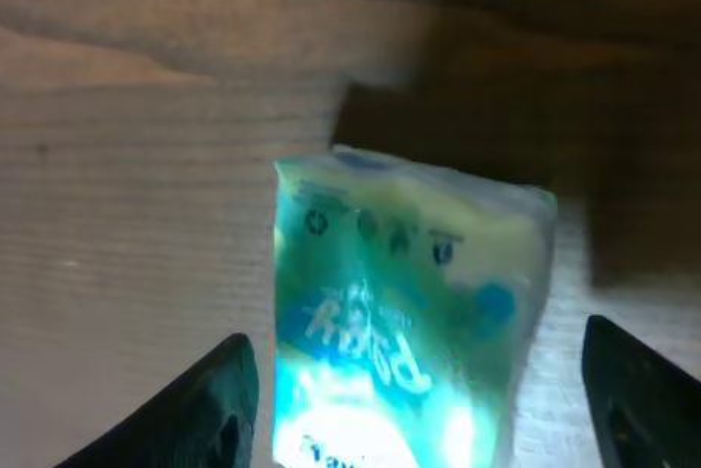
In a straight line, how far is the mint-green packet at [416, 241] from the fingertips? It measures 29 mm.
